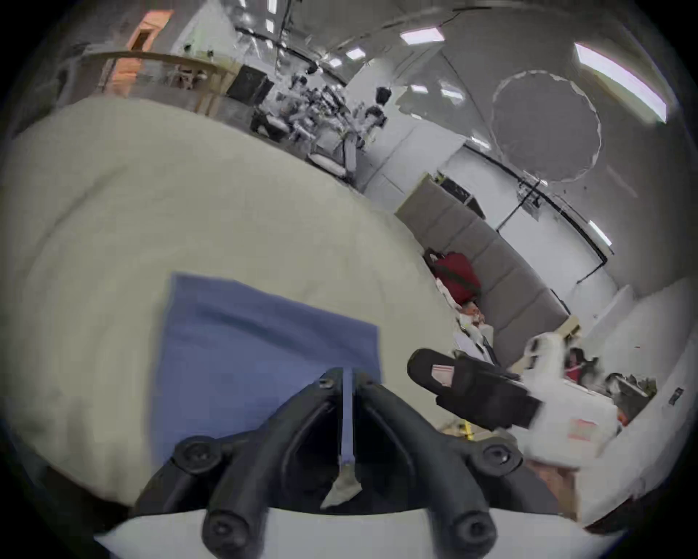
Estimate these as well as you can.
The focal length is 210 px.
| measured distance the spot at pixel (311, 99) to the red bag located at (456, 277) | 152 inches |
